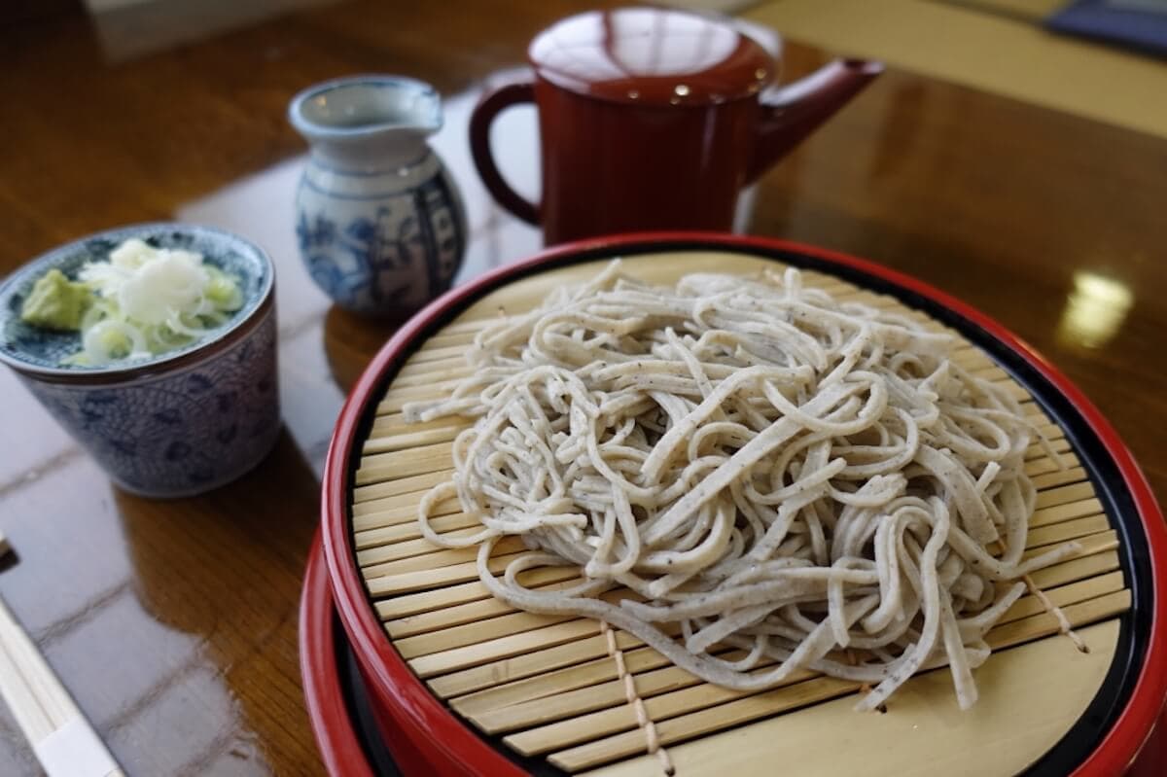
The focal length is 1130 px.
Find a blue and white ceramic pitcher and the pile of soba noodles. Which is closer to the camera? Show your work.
Blue and white ceramic pitcher: at (377, 194), depth ≈ 42.3 cm
Pile of soba noodles: at (746, 477), depth ≈ 31.9 cm
Compare the depths: 31.9 < 42.3
Answer: pile of soba noodles
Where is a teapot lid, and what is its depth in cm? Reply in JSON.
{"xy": [652, 57], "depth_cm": 41.7}
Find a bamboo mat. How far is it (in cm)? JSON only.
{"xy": [689, 713], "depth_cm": 28.6}
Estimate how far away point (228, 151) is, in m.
0.57
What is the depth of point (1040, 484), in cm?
33.8
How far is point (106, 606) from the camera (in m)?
0.36
